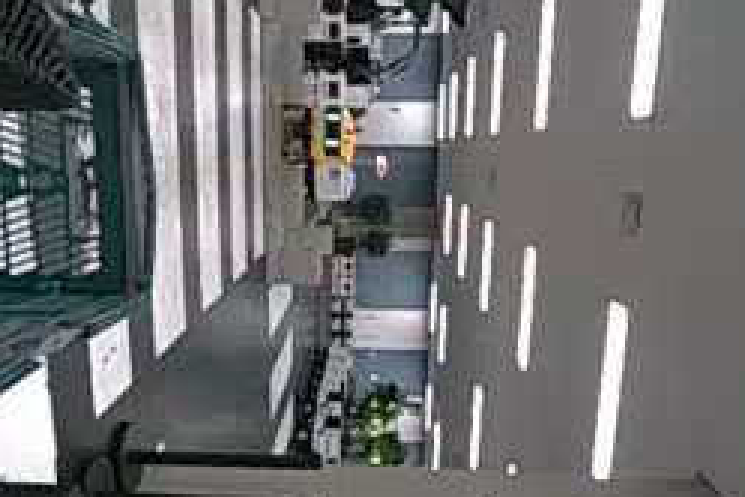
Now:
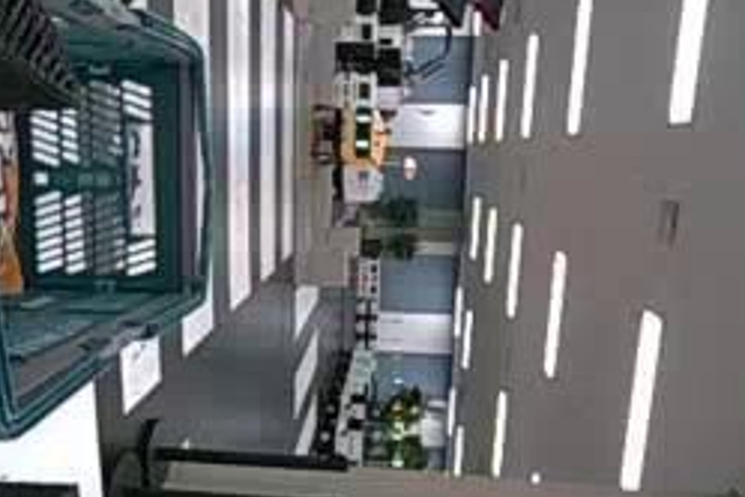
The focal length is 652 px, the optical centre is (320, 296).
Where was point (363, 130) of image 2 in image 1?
[333, 128]
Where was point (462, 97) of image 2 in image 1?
[432, 94]
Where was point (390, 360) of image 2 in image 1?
[366, 357]
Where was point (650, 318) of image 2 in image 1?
[617, 309]
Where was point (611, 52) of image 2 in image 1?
[575, 48]
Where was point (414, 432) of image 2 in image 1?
[391, 429]
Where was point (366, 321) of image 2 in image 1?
[342, 319]
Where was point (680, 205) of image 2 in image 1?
[643, 196]
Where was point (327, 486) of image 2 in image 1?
[301, 484]
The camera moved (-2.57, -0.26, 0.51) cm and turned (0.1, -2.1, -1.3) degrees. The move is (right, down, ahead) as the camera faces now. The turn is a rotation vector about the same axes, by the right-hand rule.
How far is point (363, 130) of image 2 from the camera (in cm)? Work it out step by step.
Same point in image 1: (333, 128)
Lens distortion: small
Without the rotation = (333, 128) rotated by (-0.1, 2.1, 1.3) degrees = (361, 130)
Parallax in x = 361 - 363 = -2 px, too small to triangulate
Depth by eye ≈ 687.0 cm
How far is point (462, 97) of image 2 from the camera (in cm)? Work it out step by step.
Same point in image 1: (432, 94)
Lens distortion: small
Without the rotation = (432, 94) rotated by (-0.1, 2.1, 1.3) degrees = (461, 97)
Parallax in x = 461 - 462 = -1 px, too small to triangulate
Depth by eye ≈ 1078.0 cm
